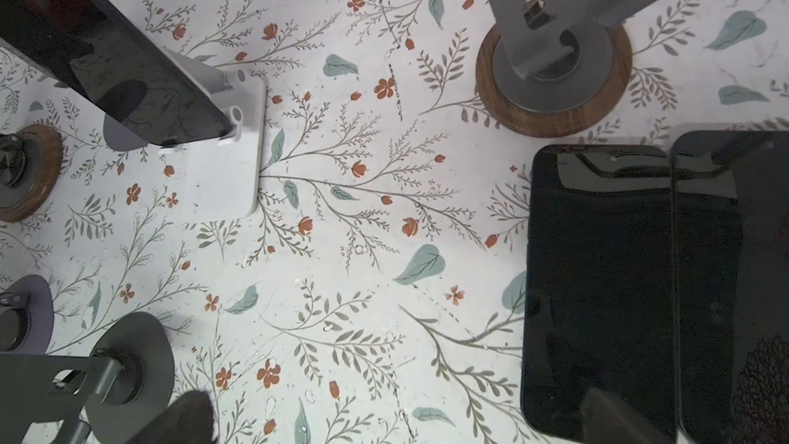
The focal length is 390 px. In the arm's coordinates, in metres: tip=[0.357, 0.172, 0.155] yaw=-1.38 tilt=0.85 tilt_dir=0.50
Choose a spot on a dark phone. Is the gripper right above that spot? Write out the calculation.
Dark phone: at (773, 363)
Going straight down, the gripper lands at: (476, 368)
Error right in the image: about 0.136 m
Error up in the image: about 0.005 m
Image right, in the arm's axes = (cos(yaw), sin(yaw)) = (cos(-1.38), sin(-1.38)) = (0.190, -0.982)
Image up, in the arm's axes = (-sin(yaw), cos(yaw)) = (0.982, 0.190)
Move = error right * image right + error up * image up = 0.136 * (0.190, -0.982) + 0.005 * (0.982, 0.190) = (0.031, -0.133) m
New position = tip + move = (0.357, 0.172) + (0.031, -0.133) = (0.388, 0.039) m
Length of the move = sqrt(0.031^2 + (-0.133)^2) = 0.137 m
Lined up (within 0.02 m)? 0.137 >= 0.02, so no
